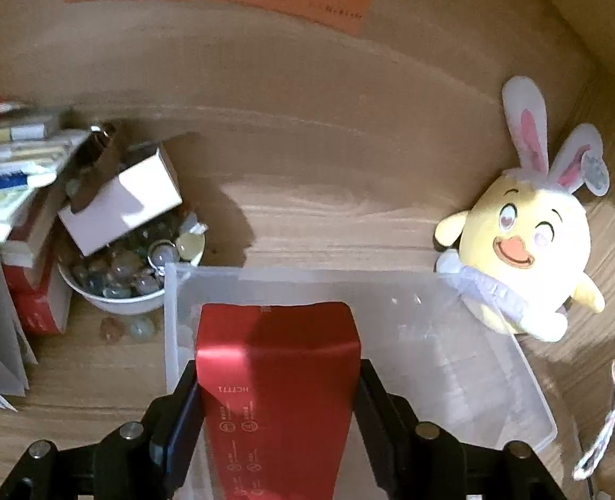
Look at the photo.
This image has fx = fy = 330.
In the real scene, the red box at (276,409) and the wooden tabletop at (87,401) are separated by sixteen centimetres, point to point.
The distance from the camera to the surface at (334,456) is eleven centimetres.
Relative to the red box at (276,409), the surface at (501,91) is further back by seventeen centimetres.
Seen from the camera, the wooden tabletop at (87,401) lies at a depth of sixteen centimetres.
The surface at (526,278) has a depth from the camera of twenty-seven centimetres.
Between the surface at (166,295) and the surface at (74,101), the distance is sixteen centimetres.
